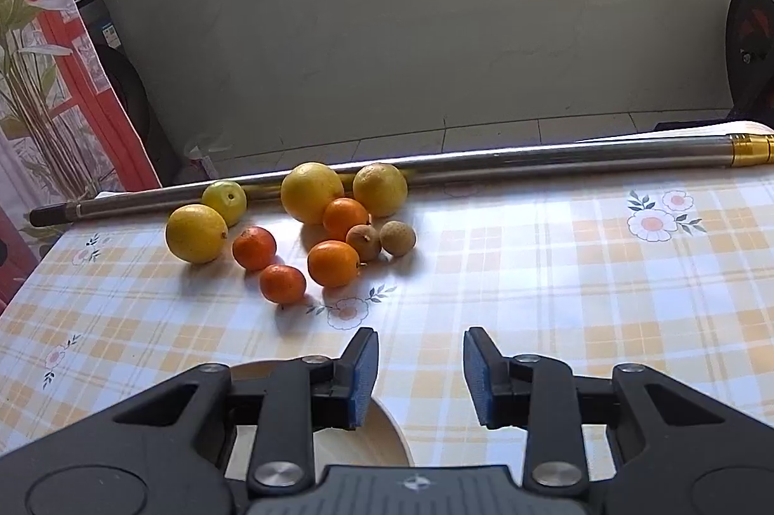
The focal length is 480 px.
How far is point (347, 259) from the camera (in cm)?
34.8
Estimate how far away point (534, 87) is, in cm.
137.4
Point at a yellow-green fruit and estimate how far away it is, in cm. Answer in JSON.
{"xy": [380, 184], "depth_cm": 39.5}
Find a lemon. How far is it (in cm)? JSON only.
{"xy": [196, 230], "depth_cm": 39.7}
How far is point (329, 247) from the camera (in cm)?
35.1
